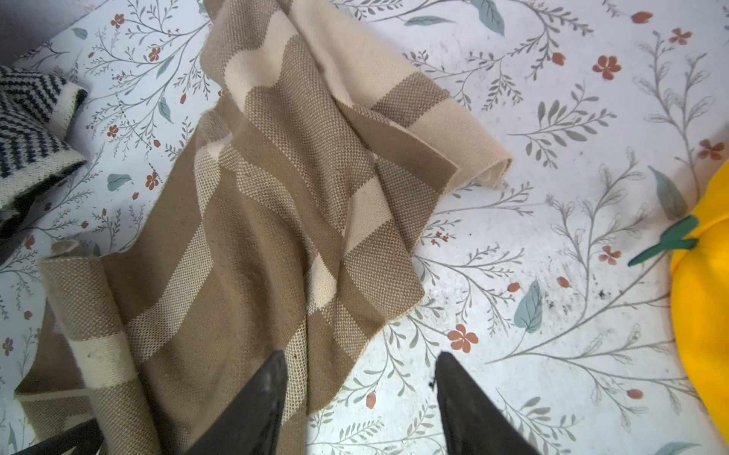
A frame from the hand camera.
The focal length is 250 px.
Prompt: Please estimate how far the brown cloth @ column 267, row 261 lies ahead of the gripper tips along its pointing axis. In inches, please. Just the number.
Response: 3.9

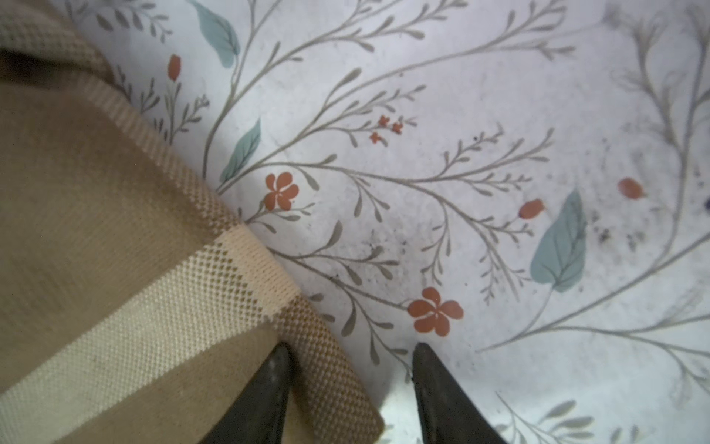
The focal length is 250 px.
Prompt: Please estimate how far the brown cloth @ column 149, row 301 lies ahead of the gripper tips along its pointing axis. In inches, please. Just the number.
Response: 0.3

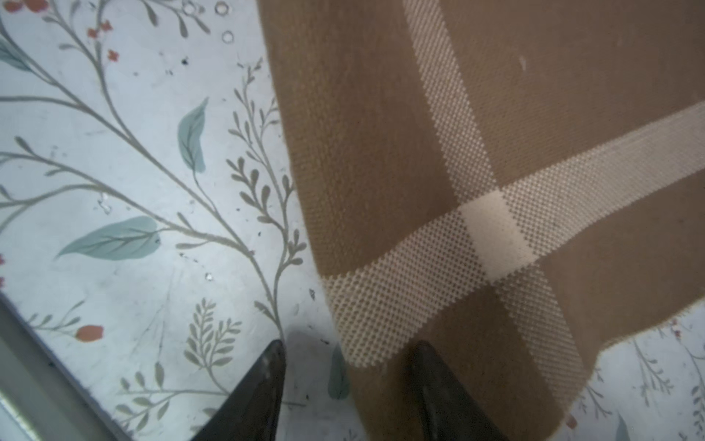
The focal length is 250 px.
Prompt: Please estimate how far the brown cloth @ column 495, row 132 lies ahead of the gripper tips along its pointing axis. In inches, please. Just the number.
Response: 2.1

